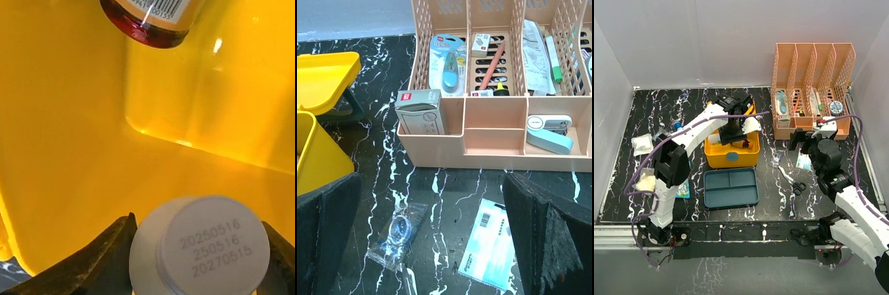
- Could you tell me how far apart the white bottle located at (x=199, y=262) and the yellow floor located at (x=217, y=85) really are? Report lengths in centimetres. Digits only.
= 15.4
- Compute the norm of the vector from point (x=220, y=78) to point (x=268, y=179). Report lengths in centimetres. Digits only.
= 8.0
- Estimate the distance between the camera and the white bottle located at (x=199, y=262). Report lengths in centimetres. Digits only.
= 9.0
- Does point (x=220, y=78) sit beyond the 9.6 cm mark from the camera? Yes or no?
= yes
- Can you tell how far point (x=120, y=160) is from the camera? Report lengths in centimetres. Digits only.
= 25.1
